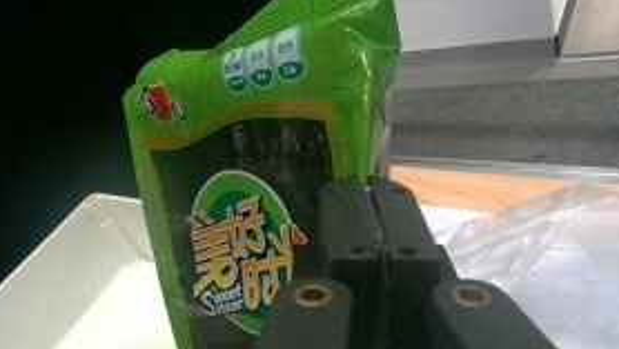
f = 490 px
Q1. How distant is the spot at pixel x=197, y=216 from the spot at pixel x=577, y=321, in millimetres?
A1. About 240 mm apart.

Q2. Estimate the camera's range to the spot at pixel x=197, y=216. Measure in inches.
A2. 6.2 in or so.

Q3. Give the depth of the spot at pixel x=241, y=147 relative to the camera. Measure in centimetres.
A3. The depth is 14.0 cm.

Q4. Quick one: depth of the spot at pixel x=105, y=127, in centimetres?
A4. 130.5 cm, roughly.

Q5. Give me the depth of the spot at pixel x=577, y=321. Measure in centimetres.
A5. I'd say 27.8 cm.

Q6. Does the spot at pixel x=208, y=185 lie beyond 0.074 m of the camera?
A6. Yes

